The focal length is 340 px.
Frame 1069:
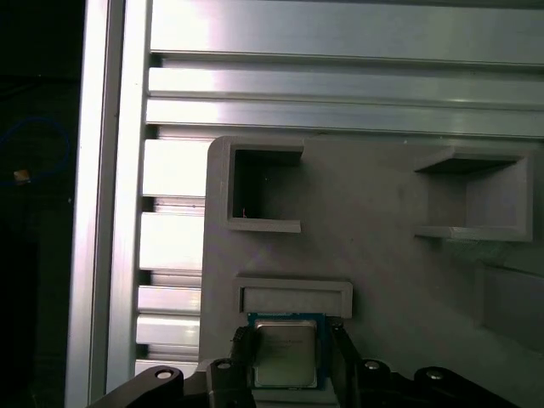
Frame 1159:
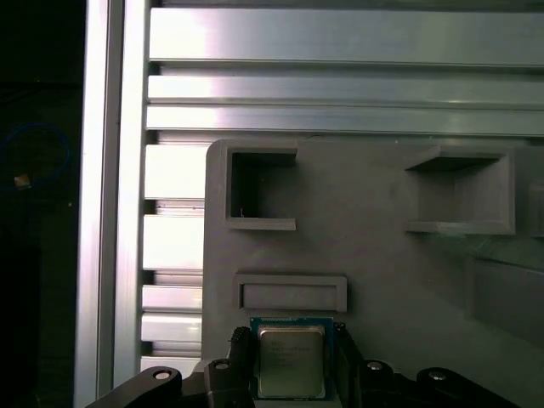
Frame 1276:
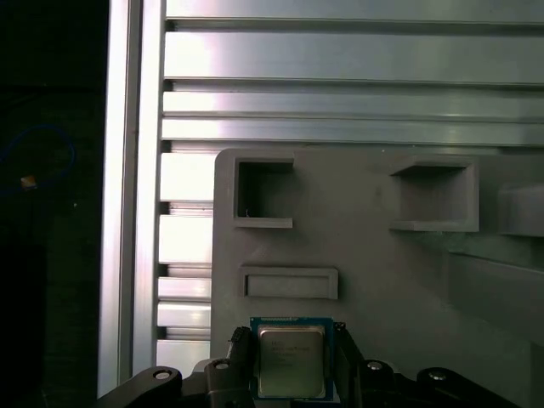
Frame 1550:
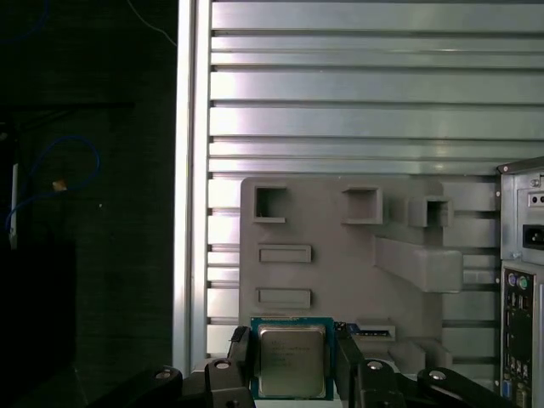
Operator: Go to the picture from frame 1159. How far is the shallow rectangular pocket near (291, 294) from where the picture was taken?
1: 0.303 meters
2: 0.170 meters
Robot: 2
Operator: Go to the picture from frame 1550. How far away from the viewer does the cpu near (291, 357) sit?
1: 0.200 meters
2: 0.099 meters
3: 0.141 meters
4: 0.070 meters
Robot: 3
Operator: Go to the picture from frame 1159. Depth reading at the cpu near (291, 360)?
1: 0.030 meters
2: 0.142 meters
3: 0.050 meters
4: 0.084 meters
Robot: 2
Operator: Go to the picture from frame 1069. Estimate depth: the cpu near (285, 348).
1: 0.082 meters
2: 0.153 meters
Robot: 2
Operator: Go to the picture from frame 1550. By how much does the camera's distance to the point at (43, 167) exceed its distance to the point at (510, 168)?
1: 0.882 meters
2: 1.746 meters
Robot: 1
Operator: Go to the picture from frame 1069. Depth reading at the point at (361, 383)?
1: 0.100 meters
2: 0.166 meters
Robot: 1
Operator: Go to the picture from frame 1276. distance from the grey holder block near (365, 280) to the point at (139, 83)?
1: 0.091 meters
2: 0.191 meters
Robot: 2
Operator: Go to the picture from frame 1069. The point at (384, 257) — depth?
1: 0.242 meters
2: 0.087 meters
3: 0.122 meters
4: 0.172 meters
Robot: 4
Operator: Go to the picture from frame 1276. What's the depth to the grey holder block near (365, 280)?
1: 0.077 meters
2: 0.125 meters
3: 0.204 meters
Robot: 3
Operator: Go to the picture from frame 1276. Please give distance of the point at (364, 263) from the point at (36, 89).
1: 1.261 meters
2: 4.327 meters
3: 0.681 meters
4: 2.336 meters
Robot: 1
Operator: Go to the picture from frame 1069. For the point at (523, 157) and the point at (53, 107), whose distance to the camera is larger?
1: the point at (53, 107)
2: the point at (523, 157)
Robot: 1
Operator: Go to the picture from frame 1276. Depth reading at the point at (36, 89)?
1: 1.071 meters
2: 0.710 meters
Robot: 1
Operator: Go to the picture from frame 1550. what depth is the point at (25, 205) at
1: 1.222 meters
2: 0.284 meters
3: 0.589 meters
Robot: 1
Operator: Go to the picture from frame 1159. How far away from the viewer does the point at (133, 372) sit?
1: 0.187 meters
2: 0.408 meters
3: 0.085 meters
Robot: 1
